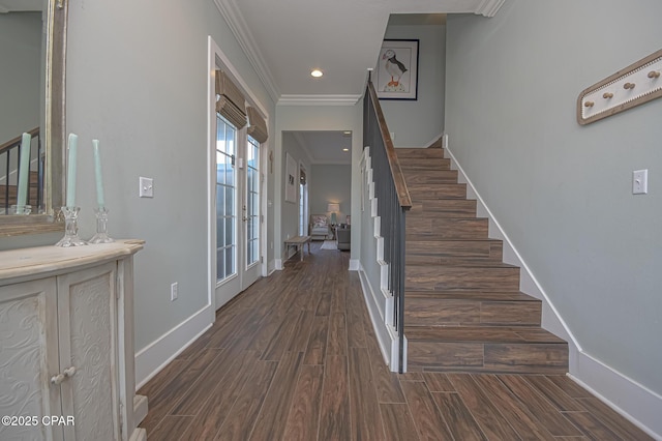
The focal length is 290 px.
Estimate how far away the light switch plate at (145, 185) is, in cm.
169.0
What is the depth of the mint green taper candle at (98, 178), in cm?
118.8
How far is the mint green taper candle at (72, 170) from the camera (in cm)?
108.3
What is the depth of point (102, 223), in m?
1.201
